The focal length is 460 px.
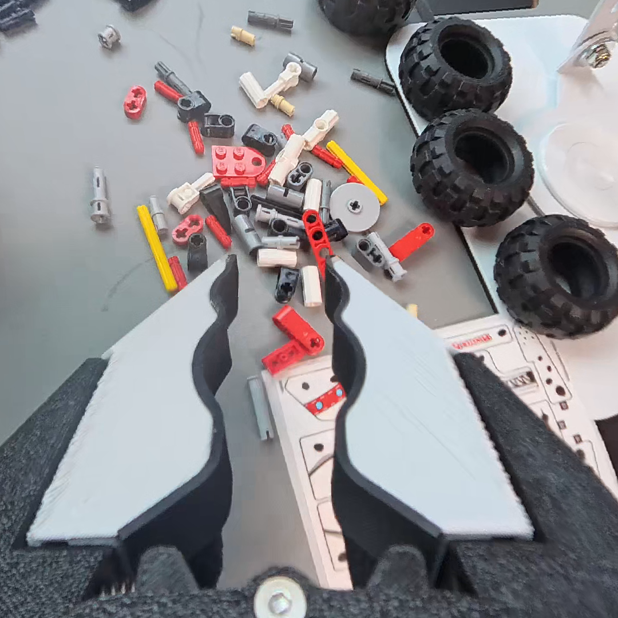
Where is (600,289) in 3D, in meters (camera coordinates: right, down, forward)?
(0.124, -0.008, 0.204)

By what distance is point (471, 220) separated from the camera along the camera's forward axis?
0.210 meters

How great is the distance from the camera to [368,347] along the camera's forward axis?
0.323ft

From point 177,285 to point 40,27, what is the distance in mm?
143

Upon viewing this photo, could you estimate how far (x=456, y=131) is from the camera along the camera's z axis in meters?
0.210

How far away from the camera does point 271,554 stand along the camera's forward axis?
0.162 meters

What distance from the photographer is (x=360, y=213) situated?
213mm

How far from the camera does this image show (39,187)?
182 millimetres

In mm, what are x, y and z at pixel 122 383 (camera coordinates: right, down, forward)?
(-36, 14, 85)

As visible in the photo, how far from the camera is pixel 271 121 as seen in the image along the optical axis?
8.74 inches

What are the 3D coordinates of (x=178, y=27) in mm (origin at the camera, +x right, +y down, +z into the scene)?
(-66, -140, 226)

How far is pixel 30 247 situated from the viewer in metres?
0.173

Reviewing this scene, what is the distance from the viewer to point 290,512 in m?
0.168
